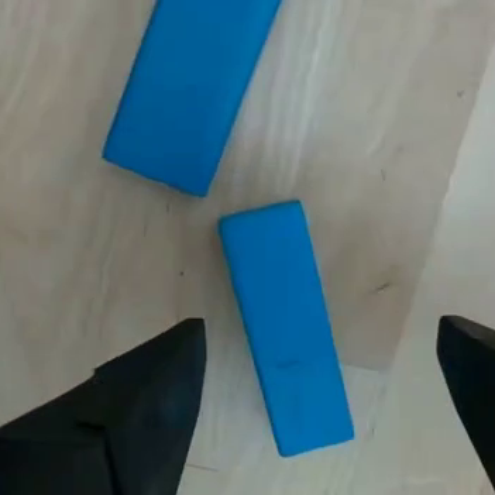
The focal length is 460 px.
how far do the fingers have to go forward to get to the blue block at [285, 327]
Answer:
1.7 cm
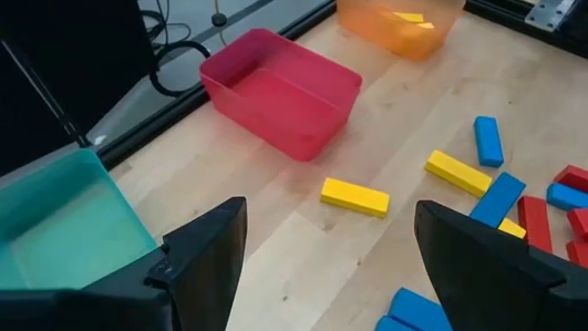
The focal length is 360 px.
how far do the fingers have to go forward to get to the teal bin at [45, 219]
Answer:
24.6 cm
